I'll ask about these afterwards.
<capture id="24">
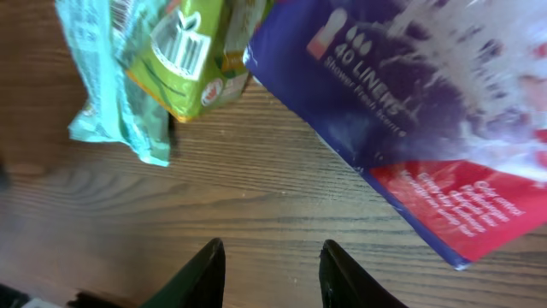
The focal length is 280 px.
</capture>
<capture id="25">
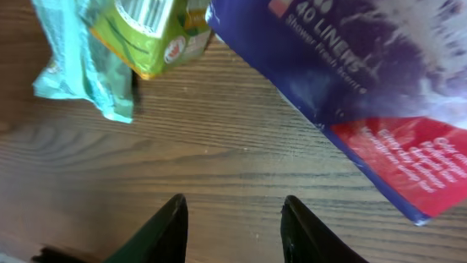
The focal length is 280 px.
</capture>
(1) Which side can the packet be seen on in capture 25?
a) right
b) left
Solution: a)
